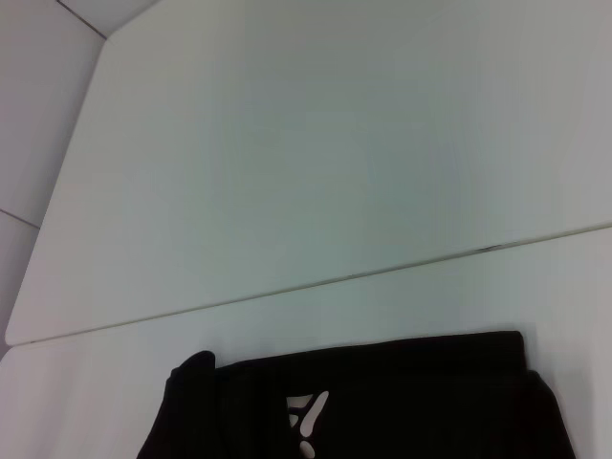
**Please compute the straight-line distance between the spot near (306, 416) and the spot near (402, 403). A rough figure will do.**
The vector from the spot near (306, 416) to the spot near (402, 403) has a length of 8 centimetres.

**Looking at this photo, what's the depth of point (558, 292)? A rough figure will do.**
The depth of point (558, 292) is 37 centimetres.

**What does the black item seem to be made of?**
Possibly dark fabric, but it's unclear.

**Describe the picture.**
A black item with white markings is at the bottom, against smooth pale panels separated by thin dark seams.

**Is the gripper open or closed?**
It can't be told, as no gripper jaws are clearly visible.

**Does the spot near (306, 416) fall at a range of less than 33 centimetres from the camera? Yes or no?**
no

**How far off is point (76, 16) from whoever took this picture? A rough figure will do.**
The z-distance from the camera to point (76, 16) is 104 centimetres.

